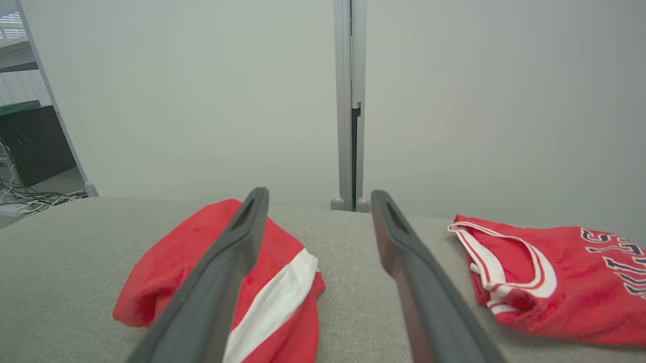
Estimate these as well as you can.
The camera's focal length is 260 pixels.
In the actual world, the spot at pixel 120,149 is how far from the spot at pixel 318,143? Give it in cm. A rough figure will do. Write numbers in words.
sixty-nine centimetres
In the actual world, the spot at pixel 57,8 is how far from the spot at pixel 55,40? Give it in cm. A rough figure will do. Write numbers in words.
nine centimetres
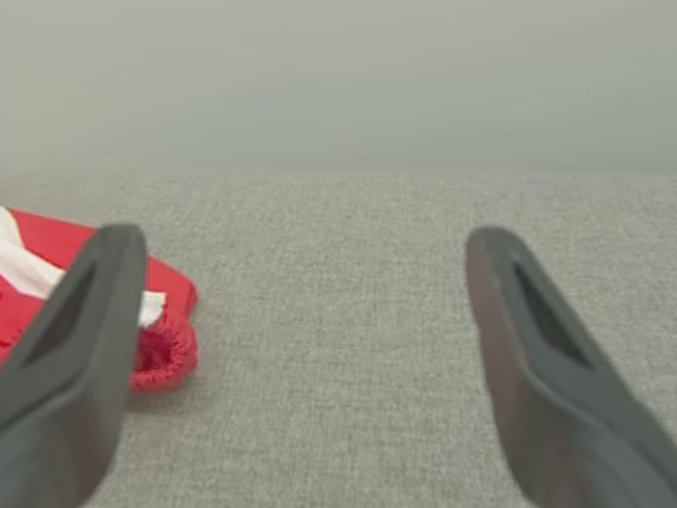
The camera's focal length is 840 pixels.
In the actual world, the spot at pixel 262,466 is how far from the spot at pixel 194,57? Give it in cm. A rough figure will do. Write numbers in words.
fifty-two centimetres
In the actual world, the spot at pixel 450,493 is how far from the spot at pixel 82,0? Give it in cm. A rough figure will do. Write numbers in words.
fifty-nine centimetres
